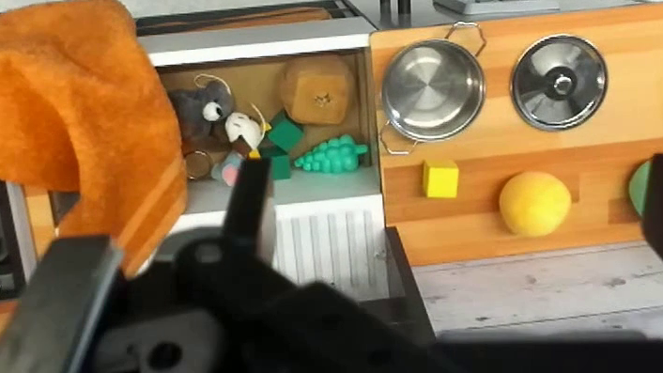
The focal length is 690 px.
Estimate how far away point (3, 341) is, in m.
0.091
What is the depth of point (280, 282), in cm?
10.2
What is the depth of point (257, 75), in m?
0.745
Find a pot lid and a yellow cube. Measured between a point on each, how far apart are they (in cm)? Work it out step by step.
Pot lid: at (559, 76), depth ≈ 66.9 cm
Yellow cube: at (441, 175), depth ≈ 66.7 cm
Gap in the image plane ≈ 14.9 cm
Depth gap = 66.9 - 66.7 = 0.2 cm
Distance = √(gap in the image plane² + depth gap²) = √(14.9² + 0.2²) = 14.9 cm
